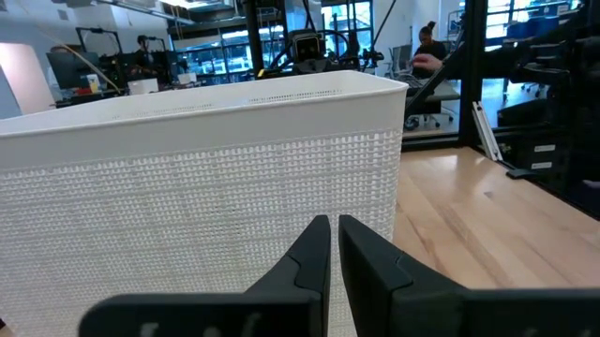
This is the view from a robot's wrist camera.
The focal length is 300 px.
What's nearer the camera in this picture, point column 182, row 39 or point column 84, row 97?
point column 84, row 97
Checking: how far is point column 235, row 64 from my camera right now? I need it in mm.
4400
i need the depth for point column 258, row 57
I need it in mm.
1167
